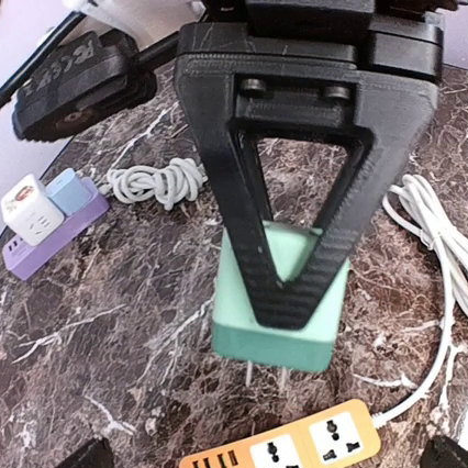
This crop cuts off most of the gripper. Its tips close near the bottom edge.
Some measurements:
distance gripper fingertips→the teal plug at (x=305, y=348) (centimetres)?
roughly 3.9 cm

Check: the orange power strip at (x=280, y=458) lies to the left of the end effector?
nope

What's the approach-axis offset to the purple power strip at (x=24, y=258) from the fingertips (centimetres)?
roughly 31.2 cm

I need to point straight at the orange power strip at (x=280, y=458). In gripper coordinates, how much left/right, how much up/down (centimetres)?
right by 1.0 cm, then down by 15.7 cm

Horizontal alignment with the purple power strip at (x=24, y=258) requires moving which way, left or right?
left

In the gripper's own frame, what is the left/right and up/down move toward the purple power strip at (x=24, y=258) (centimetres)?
left by 30.3 cm, then down by 7.1 cm

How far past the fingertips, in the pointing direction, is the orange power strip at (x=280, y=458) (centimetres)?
roughly 11.9 cm

